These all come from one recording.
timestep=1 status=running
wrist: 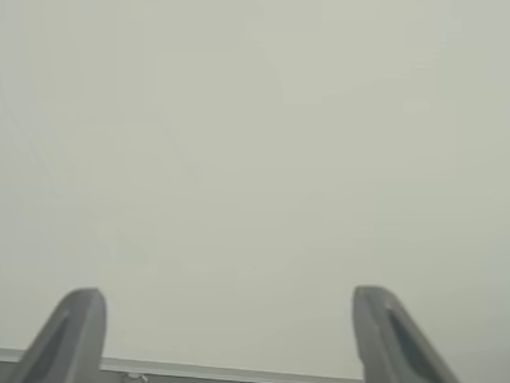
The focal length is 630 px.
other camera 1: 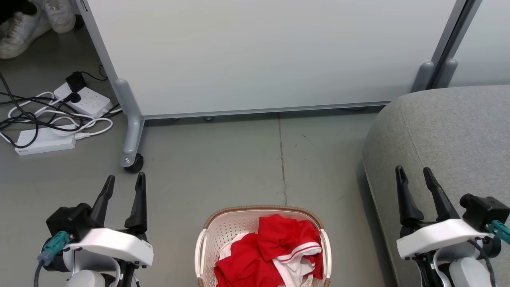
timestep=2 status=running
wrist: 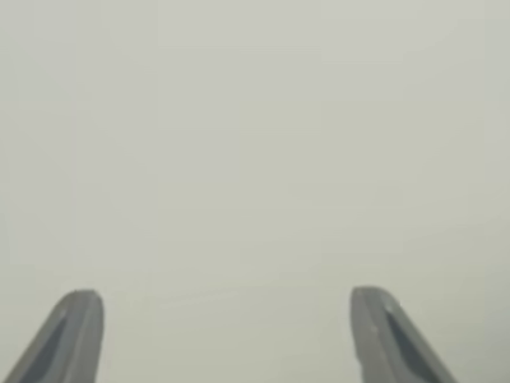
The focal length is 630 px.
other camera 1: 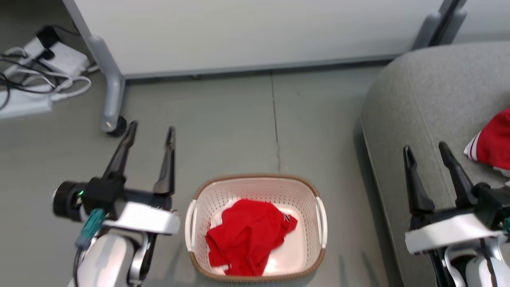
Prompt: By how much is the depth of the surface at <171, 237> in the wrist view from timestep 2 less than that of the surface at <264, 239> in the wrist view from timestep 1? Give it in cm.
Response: 9.9

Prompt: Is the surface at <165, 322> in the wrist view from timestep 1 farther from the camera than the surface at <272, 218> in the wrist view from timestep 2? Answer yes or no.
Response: yes

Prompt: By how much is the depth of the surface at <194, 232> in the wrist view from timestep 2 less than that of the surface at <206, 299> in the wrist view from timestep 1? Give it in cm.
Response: 11.8

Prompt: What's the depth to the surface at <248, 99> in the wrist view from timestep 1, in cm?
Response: 67.8

